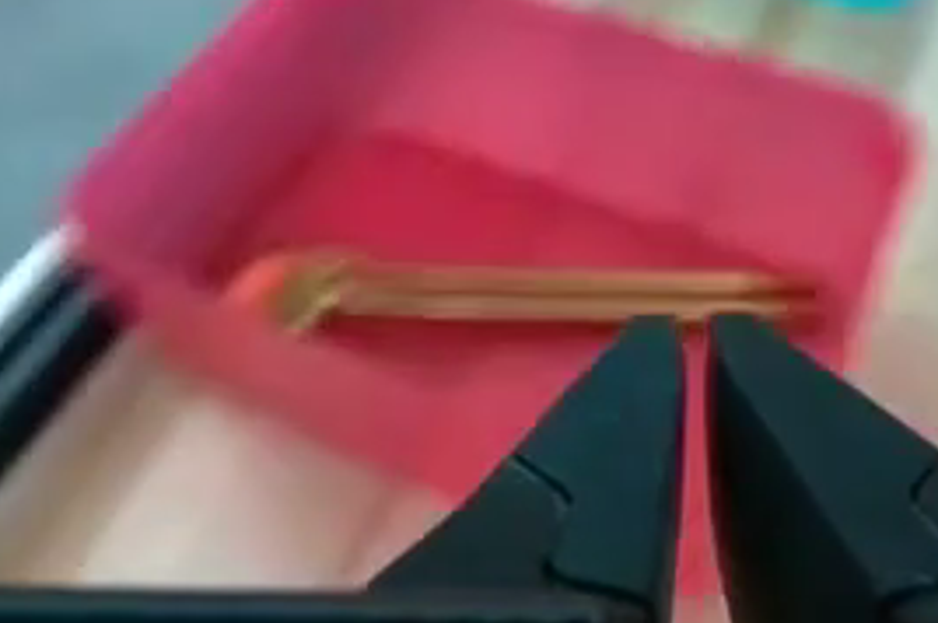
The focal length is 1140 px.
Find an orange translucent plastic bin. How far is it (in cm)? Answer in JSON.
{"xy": [432, 120], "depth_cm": 36.7}
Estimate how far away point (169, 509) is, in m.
0.284
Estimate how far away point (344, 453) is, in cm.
29.3
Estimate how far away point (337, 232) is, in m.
0.341
